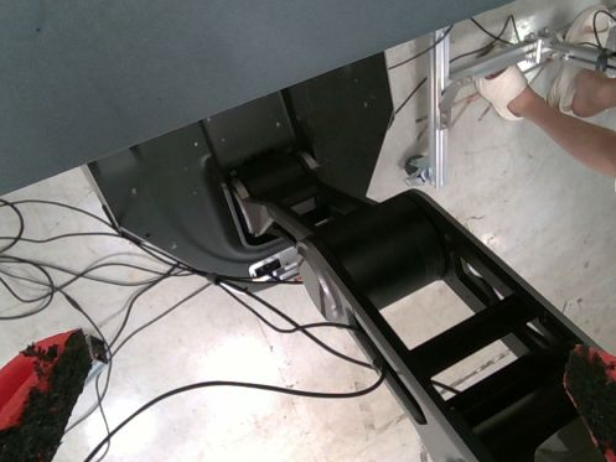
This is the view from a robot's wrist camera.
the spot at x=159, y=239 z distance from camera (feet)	3.2
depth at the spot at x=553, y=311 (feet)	1.6
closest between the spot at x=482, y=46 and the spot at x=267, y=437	spot at x=482, y=46
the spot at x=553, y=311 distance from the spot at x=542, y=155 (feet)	4.9
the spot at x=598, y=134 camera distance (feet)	4.3
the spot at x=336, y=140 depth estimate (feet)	3.3
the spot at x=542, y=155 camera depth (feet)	5.9
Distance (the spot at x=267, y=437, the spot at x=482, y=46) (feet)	5.0
